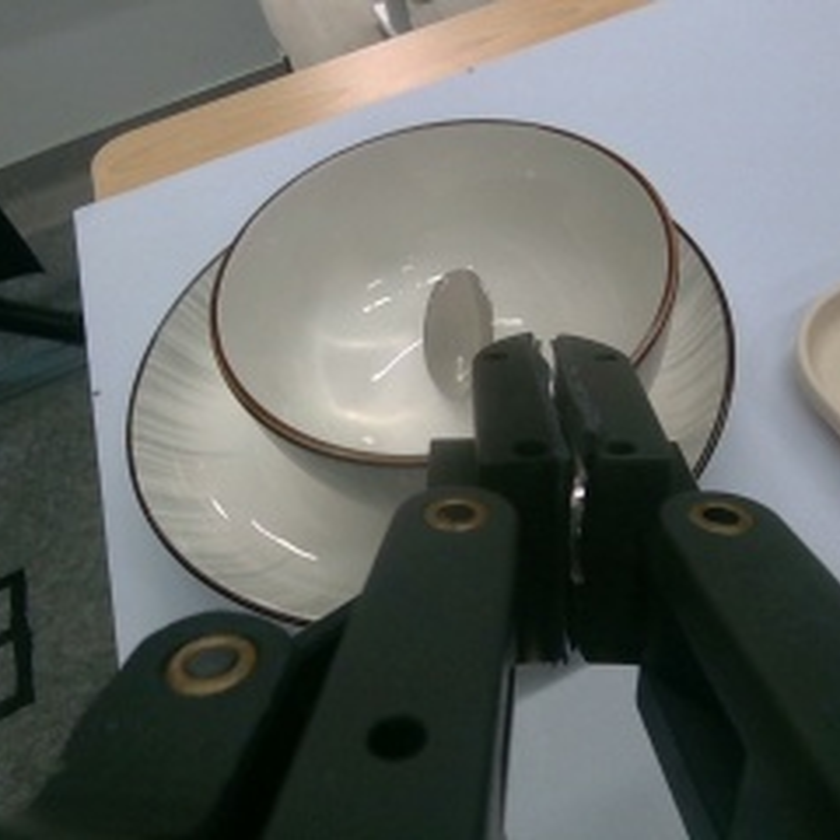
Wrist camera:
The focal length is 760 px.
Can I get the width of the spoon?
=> 2 cm
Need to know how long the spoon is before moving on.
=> 4 cm
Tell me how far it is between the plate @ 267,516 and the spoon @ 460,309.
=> 8 cm
